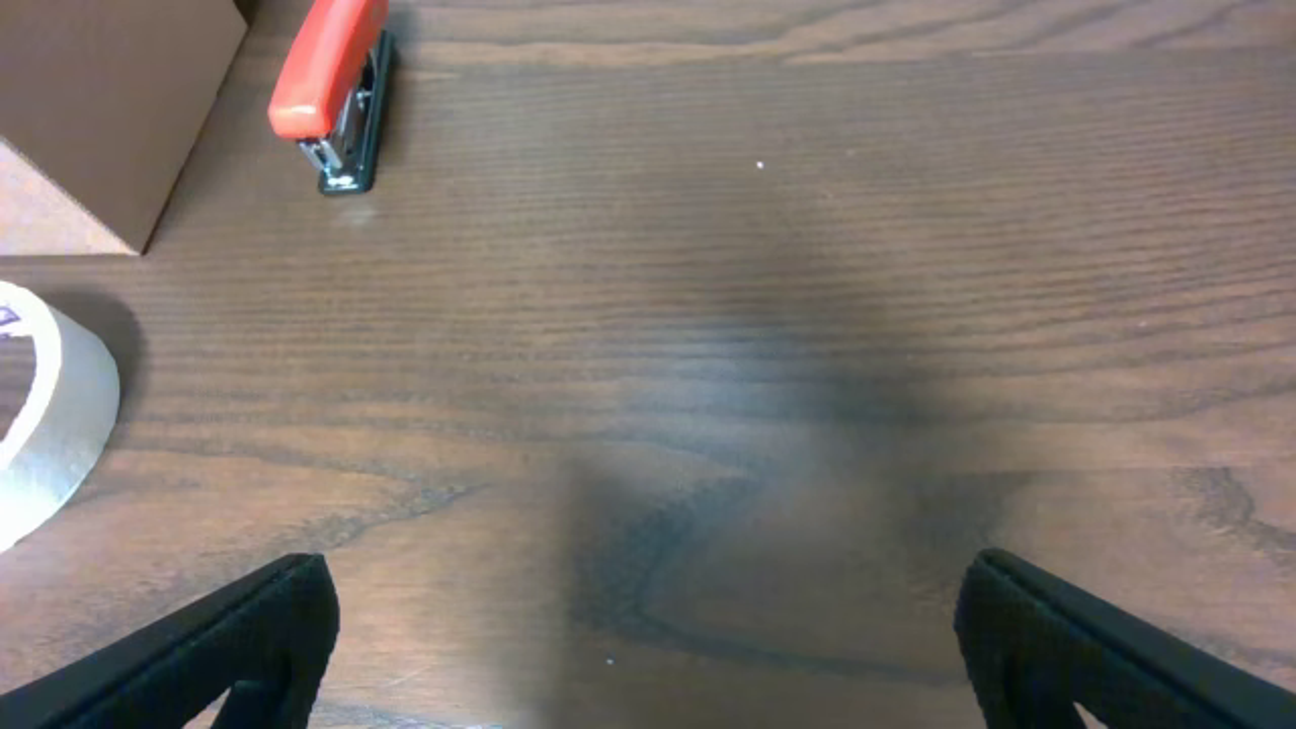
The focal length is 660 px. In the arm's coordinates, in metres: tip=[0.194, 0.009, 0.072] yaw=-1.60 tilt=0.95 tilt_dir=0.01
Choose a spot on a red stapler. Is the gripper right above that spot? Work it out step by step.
Red stapler: at (331, 90)
Spot straight below the gripper: (658, 662)
Error right in the picture ≈ -0.110 m
Error up in the picture ≈ 0.175 m
Picture right, in the arm's axes = (cos(yaw), sin(yaw)) = (cos(-1.60), sin(-1.60)) = (-0.029, -1.000)
Picture up, in the arm's axes = (-sin(yaw), cos(yaw)) = (1.000, -0.029)
Move = error right × picture right + error up × picture up = -0.110 × (-0.029, -1.000) + 0.175 × (1.000, -0.029) = (0.178, 0.105) m
Goal = tip + move = (0.194, 0.009) + (0.178, 0.105) = (0.372, 0.114) m
Distance to move = √(0.178² + 0.105²) = 0.207 m
Lined up (within 0.02 m)? 0.207 ≥ 0.02, so no
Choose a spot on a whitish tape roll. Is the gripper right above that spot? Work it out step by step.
Whitish tape roll: at (51, 446)
Spot straight below the gripper: (658, 662)
Error right in the picture ≈ -0.175 m
Error up in the picture ≈ 0.054 m
Picture right, in the arm's axes = (cos(yaw), sin(yaw)) = (cos(-1.60), sin(-1.60)) = (-0.029, -1.000)
Picture up, in the arm's axes = (-sin(yaw), cos(yaw)) = (1.000, -0.029)
Move = error right × picture right + error up × picture up = -0.175 × (-0.029, -1.000) + 0.054 × (1.000, -0.029) = (0.059, 0.173) m
Goal = tip + move = (0.194, 0.009) + (0.059, 0.173) = (0.253, 0.182) m
Distance to move = √(0.059² + 0.173²) = 0.183 m
Lined up (within 0.02 m)? 0.183 ≥ 0.02, so no
